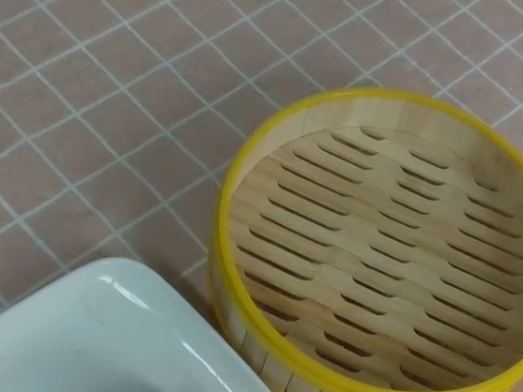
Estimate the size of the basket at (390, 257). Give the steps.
True span ≈ 22.4 cm
Edges: (256, 133), (511, 387)
Span in pixels = √((511 - 256)² + (387 - 133)²) = 360 px
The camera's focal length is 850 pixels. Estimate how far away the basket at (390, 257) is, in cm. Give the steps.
Depth = focal length · true span / span in pixels = 850 · 22.4 / 360 = 52.9 cm
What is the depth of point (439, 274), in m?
0.561
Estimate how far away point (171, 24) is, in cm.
67.6
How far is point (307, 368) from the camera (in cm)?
47.5
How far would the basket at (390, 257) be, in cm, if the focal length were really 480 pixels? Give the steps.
Depth = focal length · true span / span in pixels = 480 · 22.4 / 360 = 29.9 cm
